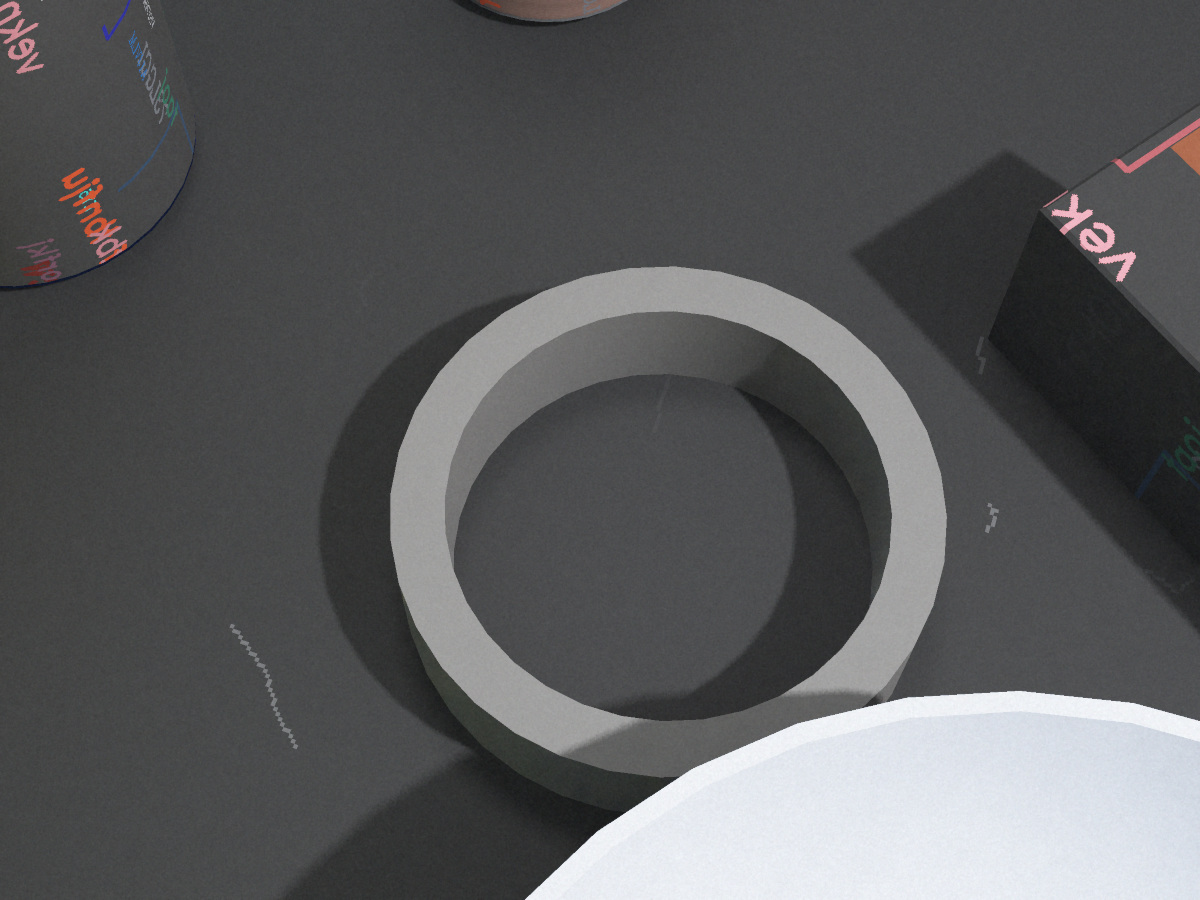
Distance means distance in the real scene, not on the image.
What's the length of the vector from the spot at 809,673 to the spot at 727,758? A rough figure will do. Use a full sentence.
The spot at 809,673 and the spot at 727,758 sit about 7 centimeters from each other.

How far does the spot at 573,759 sit from the spot at 470,462? A rough figure will do. Use a full sentence.
distance from the spot at 470,462 to the spot at 573,759 is roughly 6 centimeters

Quick check: how far is the spot at 995,568 from the spot at 573,867? A rough figure will do. Use a full sentence.
The estimated distance from the spot at 573,867 to the spot at 995,568 is 12 centimeters.

Depth estimate for the spot at 727,758, please. A rough figure will do. Tell me briefly.
The scene depth at the spot at 727,758 is 27 centimeters.

